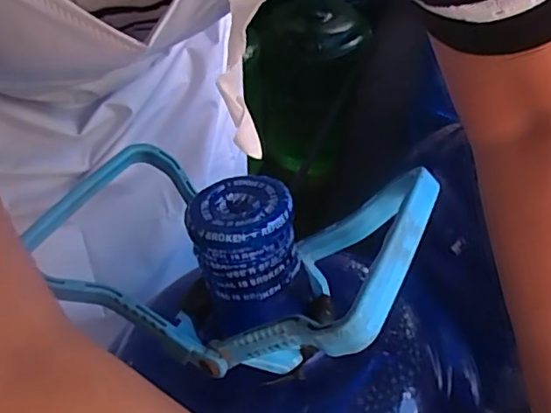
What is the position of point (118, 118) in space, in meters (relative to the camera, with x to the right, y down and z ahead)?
(-0.136, -0.076, 0.491)

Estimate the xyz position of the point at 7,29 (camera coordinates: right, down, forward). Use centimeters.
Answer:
(-11.3, -7.5, 23.9)

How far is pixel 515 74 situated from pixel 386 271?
130 mm

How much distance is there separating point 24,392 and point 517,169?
0.260m

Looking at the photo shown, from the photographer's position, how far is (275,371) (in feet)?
1.009

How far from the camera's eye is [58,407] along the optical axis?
19.6 centimetres

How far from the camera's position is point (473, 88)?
305mm

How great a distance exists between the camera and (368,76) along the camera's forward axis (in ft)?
4.310

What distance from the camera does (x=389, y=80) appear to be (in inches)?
51.17

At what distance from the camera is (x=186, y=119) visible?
0.519 m

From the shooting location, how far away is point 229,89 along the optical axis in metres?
0.265

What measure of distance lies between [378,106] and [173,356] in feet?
3.564

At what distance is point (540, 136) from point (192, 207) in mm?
187

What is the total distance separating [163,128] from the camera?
0.516 meters

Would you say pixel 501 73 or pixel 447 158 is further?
pixel 447 158

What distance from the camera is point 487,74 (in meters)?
0.290

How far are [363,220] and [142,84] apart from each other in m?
0.268

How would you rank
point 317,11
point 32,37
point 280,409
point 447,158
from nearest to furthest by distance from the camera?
point 32,37, point 280,409, point 447,158, point 317,11

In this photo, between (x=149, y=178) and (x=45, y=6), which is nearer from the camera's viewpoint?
(x=45, y=6)

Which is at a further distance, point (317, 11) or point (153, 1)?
point (317, 11)

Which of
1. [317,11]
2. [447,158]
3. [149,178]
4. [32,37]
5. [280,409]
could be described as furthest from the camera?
[317,11]

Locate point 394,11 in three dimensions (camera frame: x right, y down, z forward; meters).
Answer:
(0.269, -0.441, 1.286)
